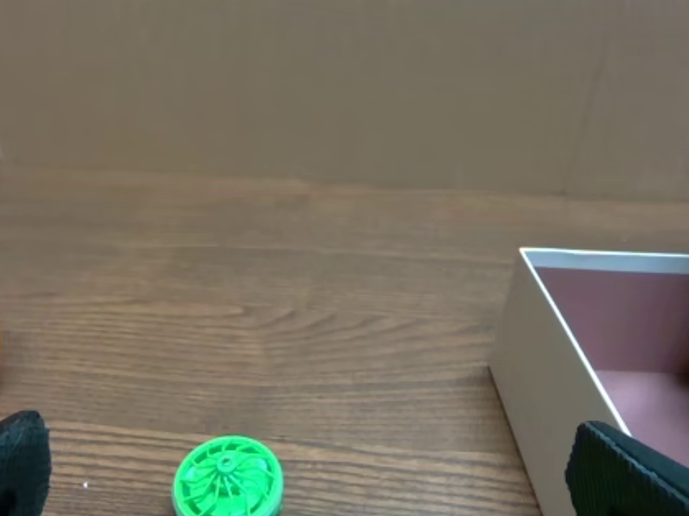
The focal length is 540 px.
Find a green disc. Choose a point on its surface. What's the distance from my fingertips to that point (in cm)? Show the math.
Where the fingertips would meet: at (309, 438), depth: about 9.5 cm
Green disc: at (229, 485), depth: about 24.3 cm
Ahead = object depth - fingertip depth = 24.3 - 9.5 = 14.8 cm
Right of the fingertips: about -3.8 cm
Down from the fingertips: about 7.4 cm
Distance = sqrt(ahead^2 + right^2 + down^2) = sqrt(14.8^2 + (-3.8)^2 + 7.4^2) = 17.0 cm
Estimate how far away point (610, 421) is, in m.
0.20
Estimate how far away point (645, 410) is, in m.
0.32
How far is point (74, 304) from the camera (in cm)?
39.8
